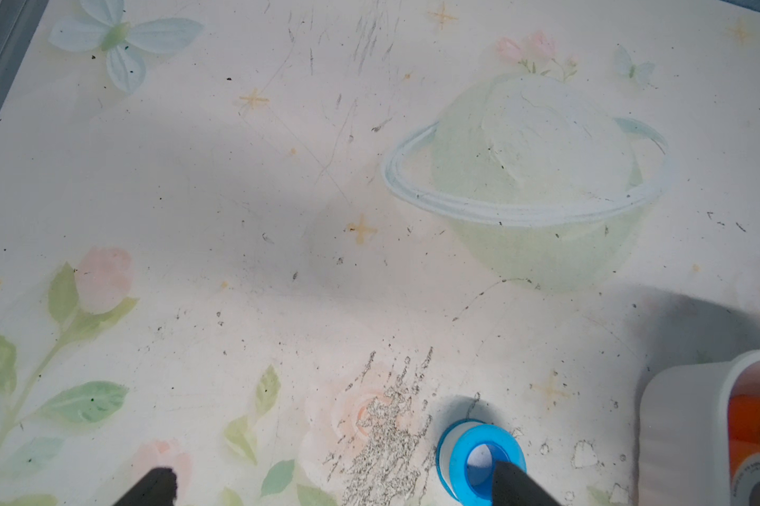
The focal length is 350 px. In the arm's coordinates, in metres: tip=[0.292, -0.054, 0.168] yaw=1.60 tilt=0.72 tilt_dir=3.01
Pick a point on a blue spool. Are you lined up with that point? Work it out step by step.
Blue spool: pixel (474, 438)
Going straight down, the gripper lands at: (299, 402)
Gap right in the image ≈ 0.117 m
Gap up in the image ≈ -0.021 m
Image right, in the arm's axes = (cos(yaw), sin(yaw)) = (cos(1.60), sin(1.60)) = (-0.029, 1.000)
Image up, in the arm's axes = (-sin(yaw), cos(yaw)) = (-1.000, -0.029)
Move = gap right × image right + gap up × image up = 0.117 × (-0.029, 1.000) + (-0.021) × (-1.000, -0.029) = (0.018, 0.118) m
Goal = tip + move = (0.292, -0.054) + (0.018, 0.118) = (0.310, 0.064) m
Distance to move = √(0.018² + 0.118²) = 0.119 m
Lined up (within 0.02 m)? 0.119 ≥ 0.02, so no
